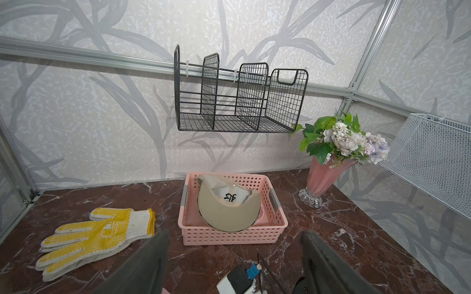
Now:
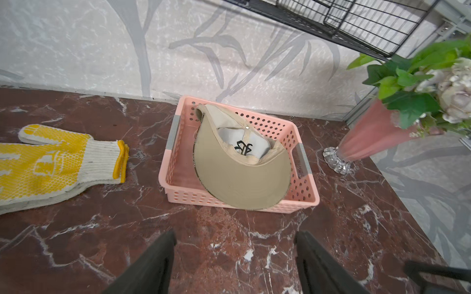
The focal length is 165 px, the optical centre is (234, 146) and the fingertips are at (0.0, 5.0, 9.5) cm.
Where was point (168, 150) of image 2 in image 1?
[182, 206]
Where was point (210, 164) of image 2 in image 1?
[209, 209]
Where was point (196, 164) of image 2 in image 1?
[200, 210]
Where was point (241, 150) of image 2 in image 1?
[228, 199]
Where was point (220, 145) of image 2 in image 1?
[214, 198]
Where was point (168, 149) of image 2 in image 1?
[182, 205]
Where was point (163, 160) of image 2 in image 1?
[179, 213]
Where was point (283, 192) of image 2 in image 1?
[255, 217]
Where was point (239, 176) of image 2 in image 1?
[228, 213]
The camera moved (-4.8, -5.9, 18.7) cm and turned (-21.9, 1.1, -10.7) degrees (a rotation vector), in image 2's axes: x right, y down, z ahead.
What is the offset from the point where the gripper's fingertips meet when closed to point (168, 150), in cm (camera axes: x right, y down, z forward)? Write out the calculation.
In image 1: (182, 206)
Lens distortion: small, but non-square pixels can throw off triangulation
Depth ≈ 27.8 cm
Right of the camera = (x − centre x) × depth ÷ focal length = (168 − 234) × 27.8 ÷ 165 = -11.1 cm
Down from the camera = (y − centre y) × depth ÷ focal length = (150 − 146) × 27.8 ÷ 165 = 0.7 cm
From the fingertips = (right, down, depth) − fingertips = (-11.1, 0.7, 27.8) − (0.0, 5.0, 9.5) = (-11.1, -4.3, 18.3) cm
Would closing now pinch that exact spot? no
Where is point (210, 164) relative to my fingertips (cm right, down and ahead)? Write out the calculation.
In image 1: (209, 209)
Lens distortion: small, but non-square pixels can throw off triangulation
Depth ≈ 25.1 cm
Right of the camera = (x − centre x) × depth ÷ focal length = (210 − 234) × 25.1 ÷ 165 = -3.7 cm
Down from the camera = (y − centre y) × depth ÷ focal length = (164 − 146) × 25.1 ÷ 165 = 2.7 cm
From the fingertips = (right, down, depth) − fingertips = (-3.7, 2.7, 25.1) − (0.0, 5.0, 9.5) = (-3.7, -2.3, 15.6) cm
Would closing now pinch that exact spot? no
